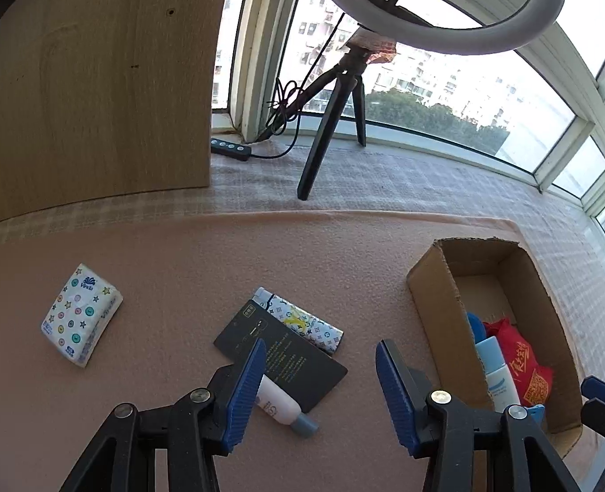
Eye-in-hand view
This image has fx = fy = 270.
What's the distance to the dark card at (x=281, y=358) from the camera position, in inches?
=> Roughly 7.8 inches from the viewpoint.
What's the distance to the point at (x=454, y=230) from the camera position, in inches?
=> Roughly 13.9 inches from the viewpoint.
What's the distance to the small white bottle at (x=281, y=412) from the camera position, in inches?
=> Roughly 6.4 inches from the viewpoint.
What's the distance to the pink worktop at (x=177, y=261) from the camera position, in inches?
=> Roughly 9.4 inches from the viewpoint.
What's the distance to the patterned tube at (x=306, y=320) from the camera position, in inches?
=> Roughly 8.5 inches from the viewpoint.
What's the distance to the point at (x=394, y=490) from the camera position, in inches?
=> Roughly 5.6 inches from the viewpoint.
